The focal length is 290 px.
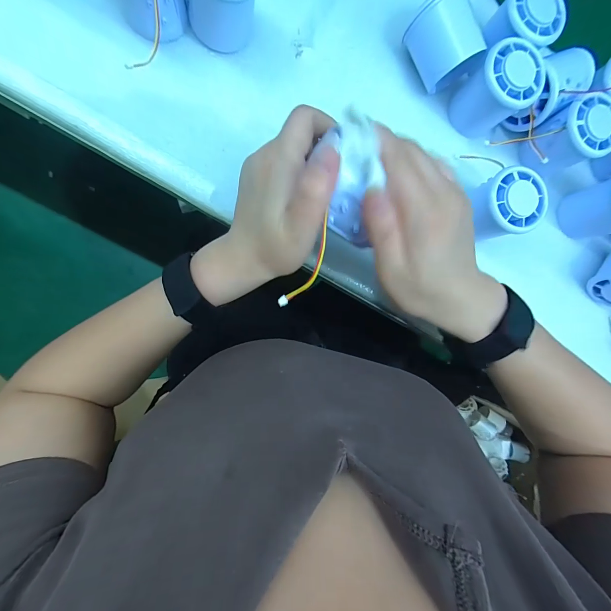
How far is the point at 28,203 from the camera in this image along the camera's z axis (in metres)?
0.92

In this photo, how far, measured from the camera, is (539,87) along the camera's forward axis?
9.80 inches

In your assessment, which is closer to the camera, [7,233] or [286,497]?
[286,497]

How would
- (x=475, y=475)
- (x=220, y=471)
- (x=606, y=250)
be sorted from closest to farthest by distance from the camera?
1. (x=220, y=471)
2. (x=475, y=475)
3. (x=606, y=250)

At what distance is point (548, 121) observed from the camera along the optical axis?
27.7 centimetres

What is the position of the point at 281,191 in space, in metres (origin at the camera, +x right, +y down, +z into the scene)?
(-0.013, -0.063, 0.162)

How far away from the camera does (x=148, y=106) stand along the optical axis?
0.24 m

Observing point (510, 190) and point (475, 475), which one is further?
point (510, 190)

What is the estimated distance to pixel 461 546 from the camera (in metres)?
0.11

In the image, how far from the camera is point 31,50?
233 millimetres

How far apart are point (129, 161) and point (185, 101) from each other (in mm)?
69

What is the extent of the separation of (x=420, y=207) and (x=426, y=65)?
20.6 centimetres

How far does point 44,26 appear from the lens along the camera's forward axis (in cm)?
23.7

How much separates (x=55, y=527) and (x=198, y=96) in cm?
30.1

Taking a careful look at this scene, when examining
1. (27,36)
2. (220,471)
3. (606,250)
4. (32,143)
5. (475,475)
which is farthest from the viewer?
(32,143)

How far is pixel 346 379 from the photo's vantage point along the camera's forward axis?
185mm

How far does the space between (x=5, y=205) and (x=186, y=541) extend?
4.125 feet

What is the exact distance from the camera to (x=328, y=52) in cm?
27.2

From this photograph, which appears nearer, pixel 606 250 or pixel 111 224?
pixel 606 250

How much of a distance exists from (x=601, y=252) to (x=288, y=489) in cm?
41.3

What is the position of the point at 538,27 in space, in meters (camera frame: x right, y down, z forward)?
(0.196, -0.234, 0.248)

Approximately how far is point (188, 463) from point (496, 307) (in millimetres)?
192

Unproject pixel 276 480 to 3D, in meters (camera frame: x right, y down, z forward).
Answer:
(-0.012, 0.076, 0.128)
